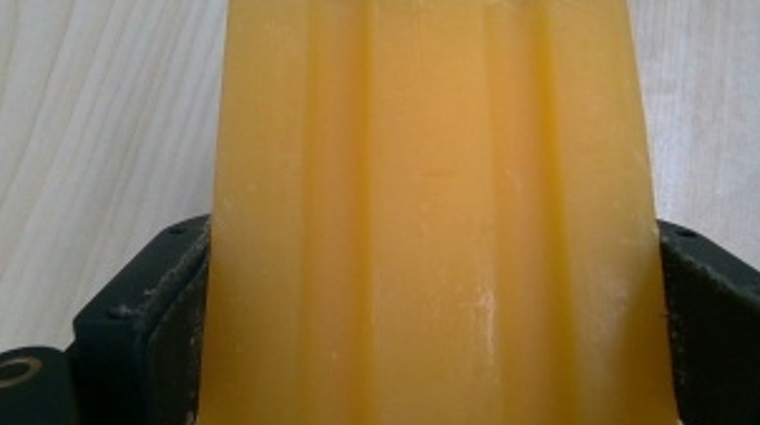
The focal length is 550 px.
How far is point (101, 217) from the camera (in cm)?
17.8
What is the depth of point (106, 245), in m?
0.18
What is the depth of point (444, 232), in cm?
7.9
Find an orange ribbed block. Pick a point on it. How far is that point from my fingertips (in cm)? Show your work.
Where the fingertips would meet: pixel (421, 250), depth ≈ 11.4 cm
Orange ribbed block: pixel (436, 380), depth ≈ 7.4 cm
Ahead = object depth - fingertip depth = 7.4 - 11.4 = -4.0 cm
Right of the fingertips ≈ -0.1 cm
Down from the fingertips ≈ 1.5 cm
Distance = √(ahead² + right² + down²) = √((-4.0)² + (-0.1)² + 1.5²) = 4.3 cm
